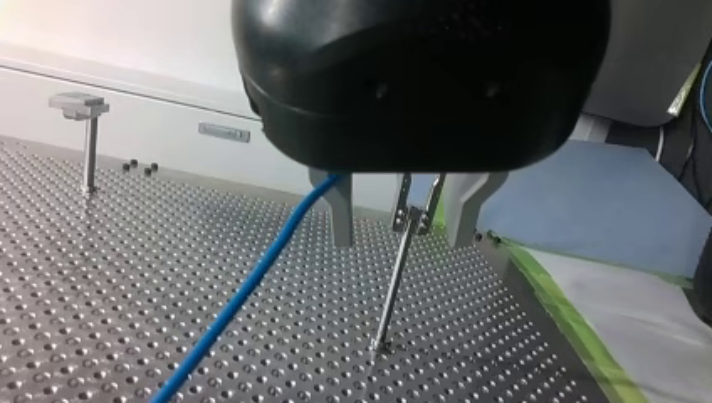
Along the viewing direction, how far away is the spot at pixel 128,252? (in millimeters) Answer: approximately 487mm
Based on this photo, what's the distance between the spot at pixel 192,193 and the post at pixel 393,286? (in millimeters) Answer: approximately 387mm
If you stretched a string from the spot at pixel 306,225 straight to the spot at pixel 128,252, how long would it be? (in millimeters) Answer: approximately 236mm
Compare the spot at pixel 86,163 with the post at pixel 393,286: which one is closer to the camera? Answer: the post at pixel 393,286
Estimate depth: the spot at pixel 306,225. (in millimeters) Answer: approximately 669mm
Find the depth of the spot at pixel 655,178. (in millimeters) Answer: approximately 1157mm
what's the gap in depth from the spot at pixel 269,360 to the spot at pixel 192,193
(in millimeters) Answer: approximately 312mm
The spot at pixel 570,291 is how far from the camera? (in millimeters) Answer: approximately 657mm
